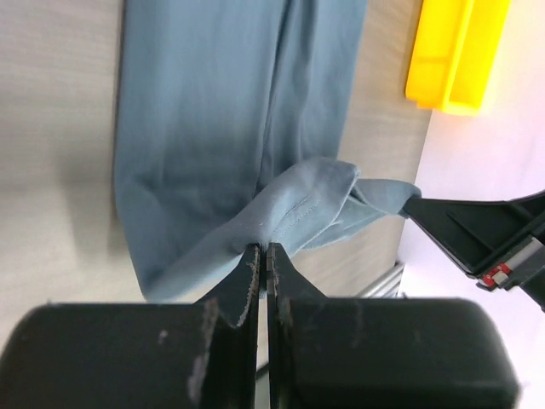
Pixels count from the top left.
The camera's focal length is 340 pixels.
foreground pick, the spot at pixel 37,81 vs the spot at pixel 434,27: The spot at pixel 37,81
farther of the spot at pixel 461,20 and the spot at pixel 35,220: The spot at pixel 461,20
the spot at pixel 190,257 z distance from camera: 176 mm
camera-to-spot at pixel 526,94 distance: 575 mm
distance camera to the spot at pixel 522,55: 571 mm
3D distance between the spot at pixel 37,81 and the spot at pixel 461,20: 459 mm
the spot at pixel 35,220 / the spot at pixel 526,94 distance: 722 mm
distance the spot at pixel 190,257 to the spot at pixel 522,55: 681 mm
